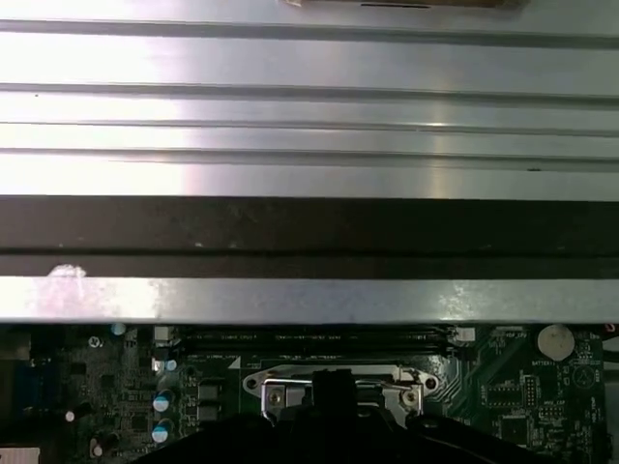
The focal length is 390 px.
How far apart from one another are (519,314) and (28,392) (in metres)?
0.232

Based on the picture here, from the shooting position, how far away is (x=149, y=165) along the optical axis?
0.229 metres

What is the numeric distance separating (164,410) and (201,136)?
15.3 cm

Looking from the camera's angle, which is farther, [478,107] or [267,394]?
[478,107]

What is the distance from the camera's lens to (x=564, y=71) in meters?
0.235

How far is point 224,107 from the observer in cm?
23.1

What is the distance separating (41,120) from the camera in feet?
0.745

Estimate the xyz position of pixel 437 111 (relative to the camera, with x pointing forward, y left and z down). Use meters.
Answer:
(0.233, -0.079, -0.076)

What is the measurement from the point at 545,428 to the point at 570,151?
0.536ft

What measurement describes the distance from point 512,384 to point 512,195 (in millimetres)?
111

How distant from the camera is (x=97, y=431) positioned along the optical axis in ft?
0.640

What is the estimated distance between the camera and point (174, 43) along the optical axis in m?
0.232

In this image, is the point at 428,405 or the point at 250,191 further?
the point at 250,191

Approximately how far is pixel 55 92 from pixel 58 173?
0.164 ft

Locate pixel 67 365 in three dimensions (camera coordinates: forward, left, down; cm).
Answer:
(19.7, 12.5, 6.8)

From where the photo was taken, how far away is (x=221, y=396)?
0.198 m

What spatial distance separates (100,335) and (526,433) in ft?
0.758

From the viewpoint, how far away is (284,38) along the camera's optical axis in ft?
0.768

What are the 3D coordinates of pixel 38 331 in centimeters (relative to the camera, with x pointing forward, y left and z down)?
(18.1, 12.8, 4.5)

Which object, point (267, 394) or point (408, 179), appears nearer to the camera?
point (267, 394)

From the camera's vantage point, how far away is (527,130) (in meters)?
0.235
